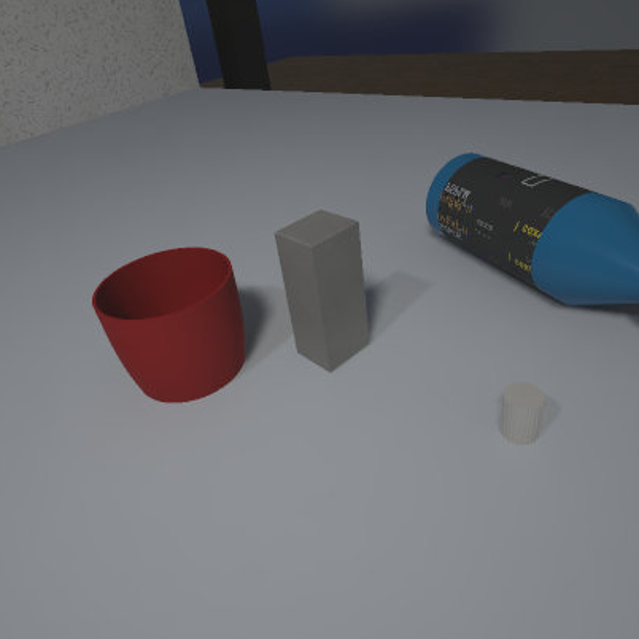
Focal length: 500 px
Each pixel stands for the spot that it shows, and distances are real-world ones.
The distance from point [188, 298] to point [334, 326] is 0.110 m.
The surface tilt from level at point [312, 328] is 90 deg.
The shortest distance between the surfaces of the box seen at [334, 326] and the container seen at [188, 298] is 0.028 m.
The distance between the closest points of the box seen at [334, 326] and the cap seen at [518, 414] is 0.091 m.
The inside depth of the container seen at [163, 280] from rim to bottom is 0.056 m.
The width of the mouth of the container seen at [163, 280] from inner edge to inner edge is 0.075 m.
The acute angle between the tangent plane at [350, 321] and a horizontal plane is 90 deg.
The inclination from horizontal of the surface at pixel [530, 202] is 34 deg.
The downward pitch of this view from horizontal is 35 deg.
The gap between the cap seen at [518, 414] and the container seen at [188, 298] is 0.145 m.
